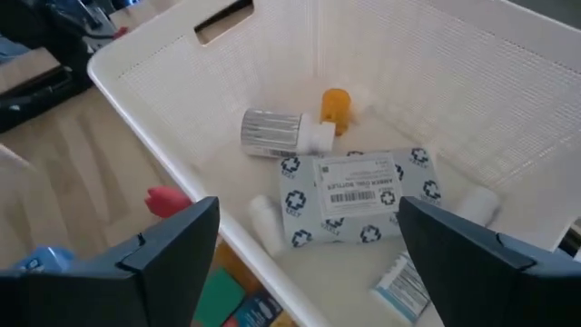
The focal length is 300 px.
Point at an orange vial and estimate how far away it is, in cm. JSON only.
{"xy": [336, 108], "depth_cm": 39.3}
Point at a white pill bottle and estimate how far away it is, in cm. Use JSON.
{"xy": [279, 135], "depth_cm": 36.3}
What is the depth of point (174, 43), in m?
0.287
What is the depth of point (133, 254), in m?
0.063
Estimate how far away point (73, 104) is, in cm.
50.8
